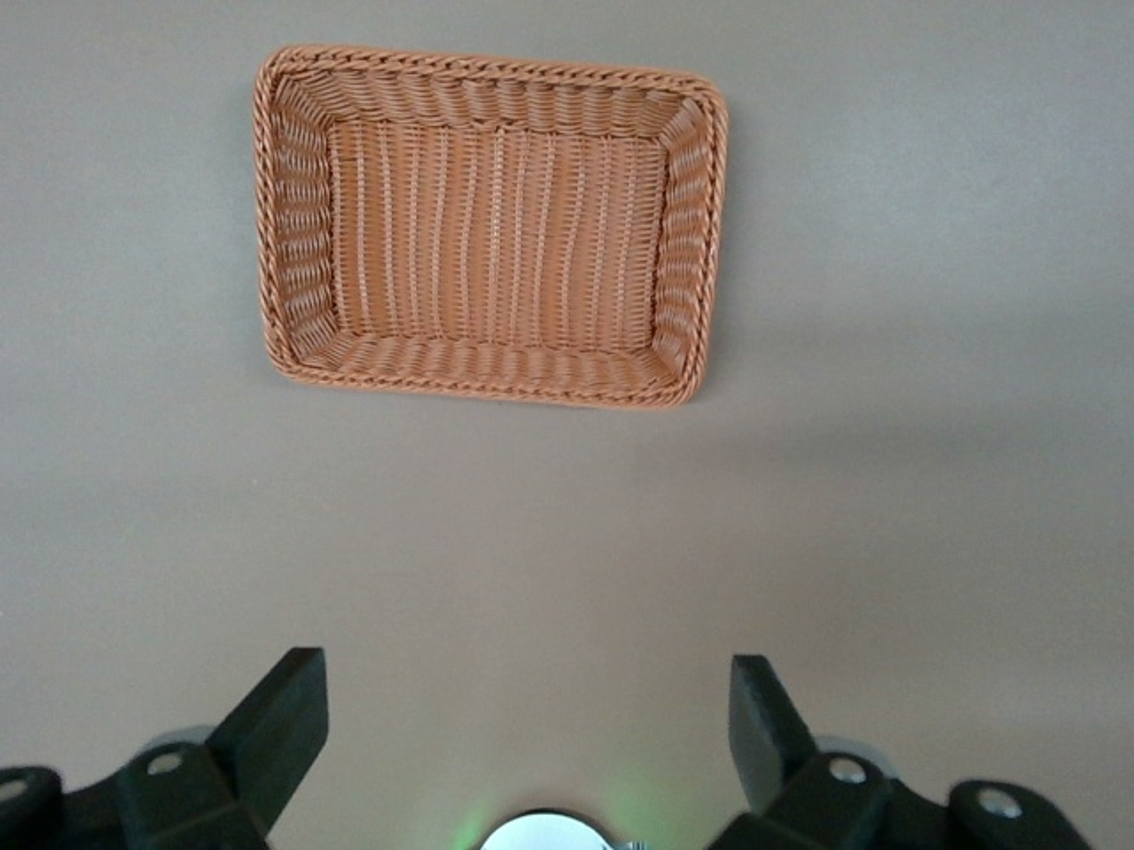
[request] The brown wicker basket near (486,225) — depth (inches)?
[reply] 22in
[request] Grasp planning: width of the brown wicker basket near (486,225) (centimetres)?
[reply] 24cm
